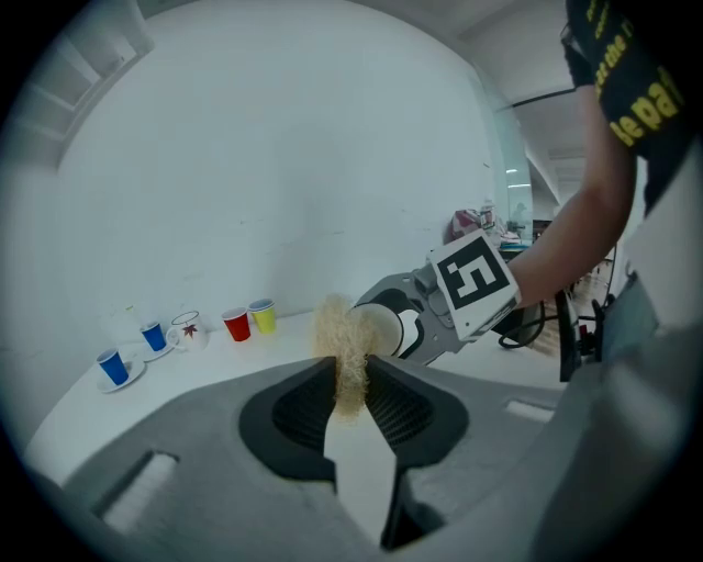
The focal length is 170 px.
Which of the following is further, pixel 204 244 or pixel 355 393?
pixel 204 244

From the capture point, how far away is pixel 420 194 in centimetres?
62.6

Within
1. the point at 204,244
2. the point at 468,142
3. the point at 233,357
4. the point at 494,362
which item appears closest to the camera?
the point at 494,362

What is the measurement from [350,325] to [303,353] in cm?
28.3

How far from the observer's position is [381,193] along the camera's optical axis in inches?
22.15

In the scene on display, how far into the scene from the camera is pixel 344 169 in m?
0.49

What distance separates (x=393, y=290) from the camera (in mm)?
218

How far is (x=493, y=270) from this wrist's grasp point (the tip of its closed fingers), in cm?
12.5

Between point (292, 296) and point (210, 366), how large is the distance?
30.7 cm

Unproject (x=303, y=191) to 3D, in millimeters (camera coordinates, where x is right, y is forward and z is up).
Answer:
(-145, 465, 271)

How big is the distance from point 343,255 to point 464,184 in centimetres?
78.4

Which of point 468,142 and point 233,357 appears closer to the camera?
point 233,357

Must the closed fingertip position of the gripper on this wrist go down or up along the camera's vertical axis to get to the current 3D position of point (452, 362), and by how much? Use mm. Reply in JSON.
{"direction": "down", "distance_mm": 111}

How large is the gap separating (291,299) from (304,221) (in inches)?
10.00

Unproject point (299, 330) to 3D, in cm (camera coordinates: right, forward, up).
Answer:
(-14.4, 43.9, -14.5)

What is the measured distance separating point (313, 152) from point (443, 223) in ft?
2.07

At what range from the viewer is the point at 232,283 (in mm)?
444

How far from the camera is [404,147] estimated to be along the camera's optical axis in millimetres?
551

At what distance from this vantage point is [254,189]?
410mm

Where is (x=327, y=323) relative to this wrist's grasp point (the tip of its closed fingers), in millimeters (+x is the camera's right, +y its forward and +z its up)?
(-26, 14, 19)

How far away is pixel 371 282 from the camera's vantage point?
62.2 cm

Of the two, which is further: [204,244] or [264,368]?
[204,244]

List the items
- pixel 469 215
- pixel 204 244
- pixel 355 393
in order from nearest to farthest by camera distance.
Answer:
pixel 355 393 < pixel 204 244 < pixel 469 215

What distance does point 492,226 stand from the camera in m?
0.51

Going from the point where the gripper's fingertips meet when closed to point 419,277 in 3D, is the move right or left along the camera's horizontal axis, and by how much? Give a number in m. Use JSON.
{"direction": "right", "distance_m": 0.066}

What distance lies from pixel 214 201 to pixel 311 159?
31.8 cm

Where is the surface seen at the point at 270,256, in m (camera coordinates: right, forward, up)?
(-0.244, 0.473, 0.070)
